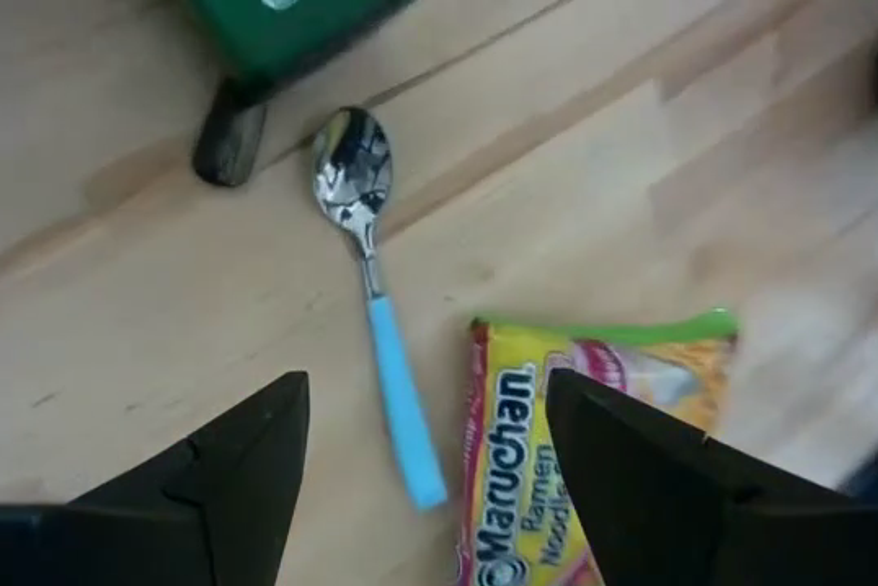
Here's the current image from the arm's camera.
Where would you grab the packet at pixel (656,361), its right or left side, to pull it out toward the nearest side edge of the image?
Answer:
Right.
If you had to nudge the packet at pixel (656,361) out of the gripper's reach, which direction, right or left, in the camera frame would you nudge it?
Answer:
Right.
